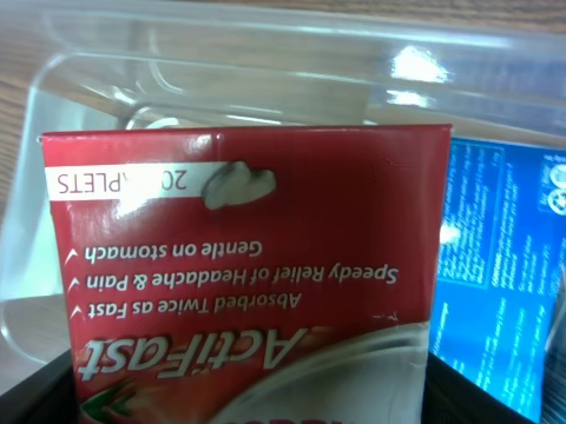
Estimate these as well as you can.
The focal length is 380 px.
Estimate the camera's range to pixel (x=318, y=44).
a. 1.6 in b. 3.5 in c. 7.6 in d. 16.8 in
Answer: c
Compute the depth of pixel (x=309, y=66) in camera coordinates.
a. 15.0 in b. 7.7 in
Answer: b
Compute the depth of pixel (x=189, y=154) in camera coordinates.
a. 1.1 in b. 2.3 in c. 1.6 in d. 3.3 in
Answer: b
